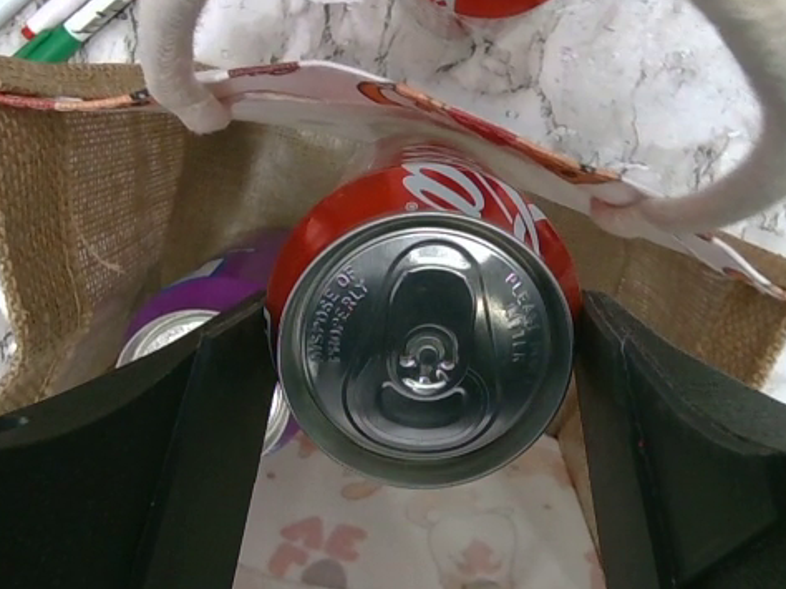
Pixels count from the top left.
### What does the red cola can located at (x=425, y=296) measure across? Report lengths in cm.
6.2 cm

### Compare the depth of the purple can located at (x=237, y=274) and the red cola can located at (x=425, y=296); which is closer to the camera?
the red cola can

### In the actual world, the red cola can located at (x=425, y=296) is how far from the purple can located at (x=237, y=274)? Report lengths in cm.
11.8 cm

